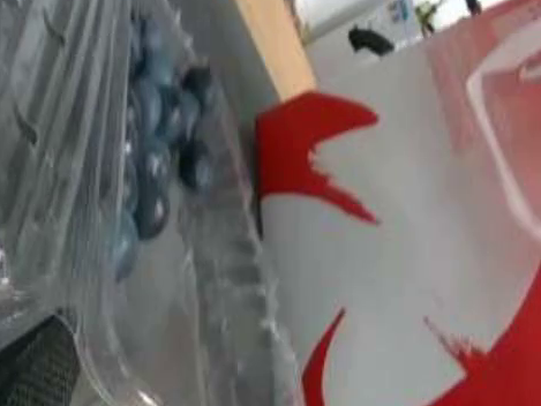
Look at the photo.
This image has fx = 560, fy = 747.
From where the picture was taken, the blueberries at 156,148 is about 237 mm away.
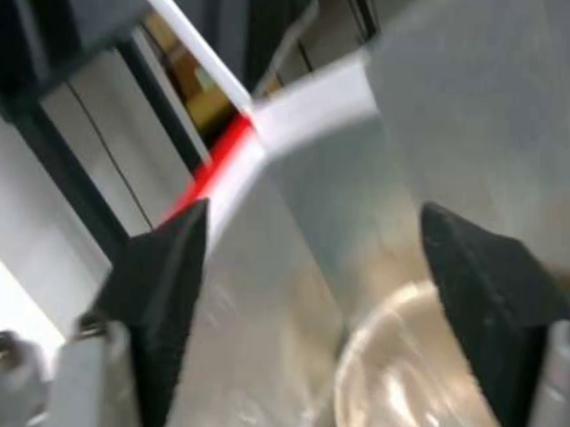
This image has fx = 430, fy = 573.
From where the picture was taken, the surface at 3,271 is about 723 mm away.
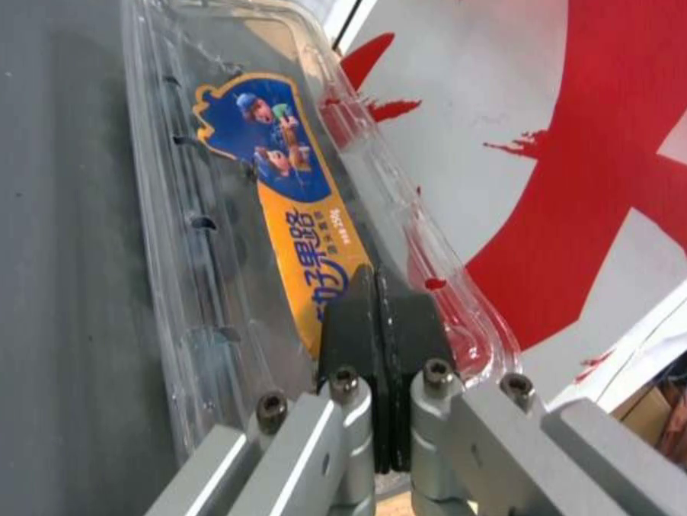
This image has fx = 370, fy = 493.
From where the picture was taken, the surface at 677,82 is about 163 mm away.
